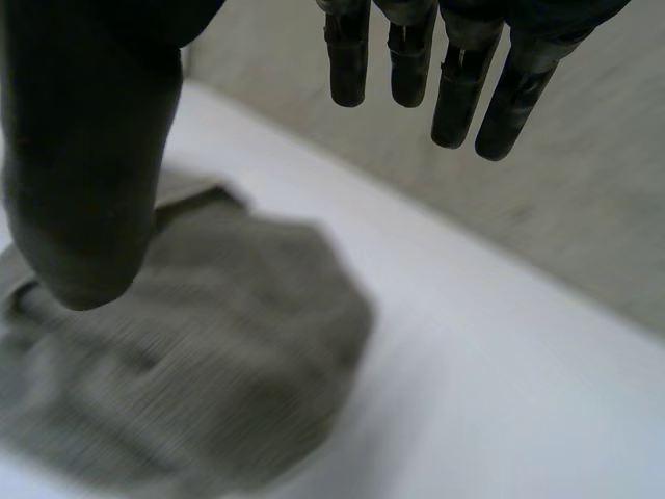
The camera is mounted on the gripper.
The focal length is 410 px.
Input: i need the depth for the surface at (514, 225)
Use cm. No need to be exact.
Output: 64 cm
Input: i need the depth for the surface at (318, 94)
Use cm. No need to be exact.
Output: 77 cm
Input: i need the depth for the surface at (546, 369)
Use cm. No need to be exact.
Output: 44 cm
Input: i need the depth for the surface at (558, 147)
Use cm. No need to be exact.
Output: 58 cm
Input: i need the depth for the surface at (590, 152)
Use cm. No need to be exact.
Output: 56 cm
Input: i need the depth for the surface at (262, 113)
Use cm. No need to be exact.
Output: 86 cm
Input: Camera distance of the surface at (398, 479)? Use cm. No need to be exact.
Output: 28 cm
